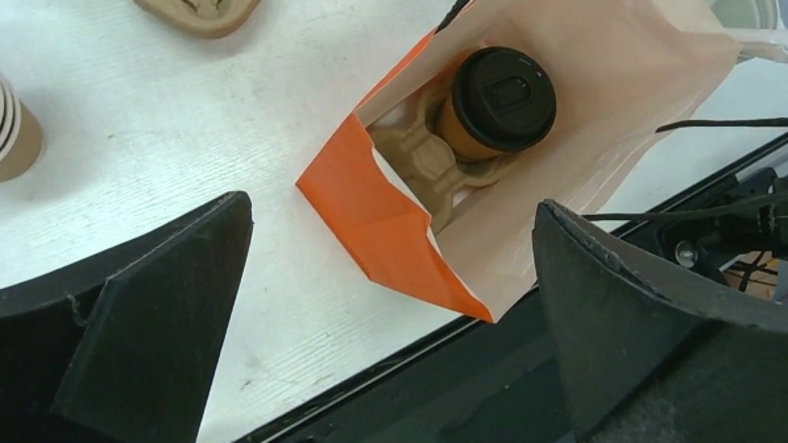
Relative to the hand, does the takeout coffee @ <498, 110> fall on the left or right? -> right
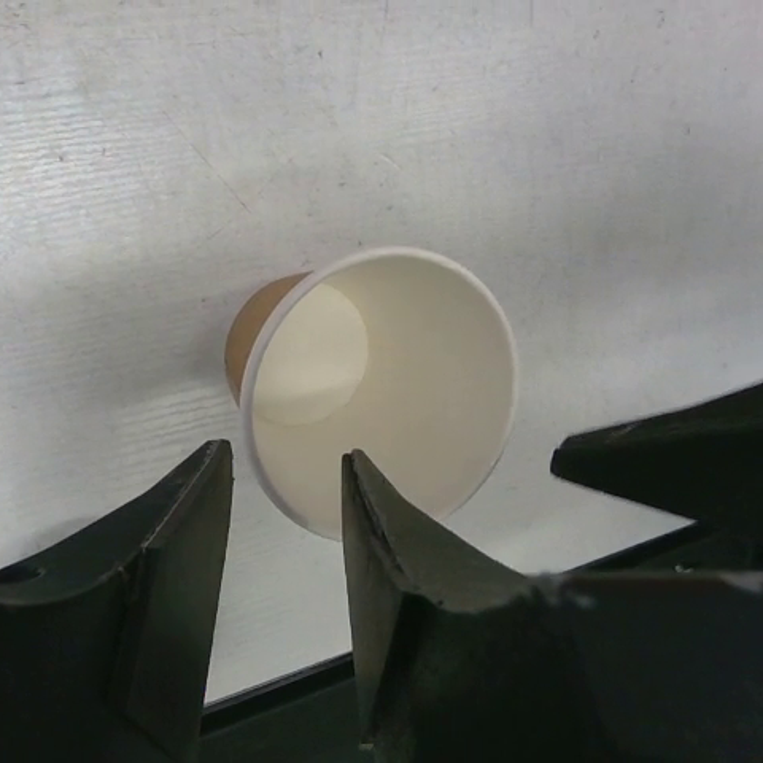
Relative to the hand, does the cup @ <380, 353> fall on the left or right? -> right
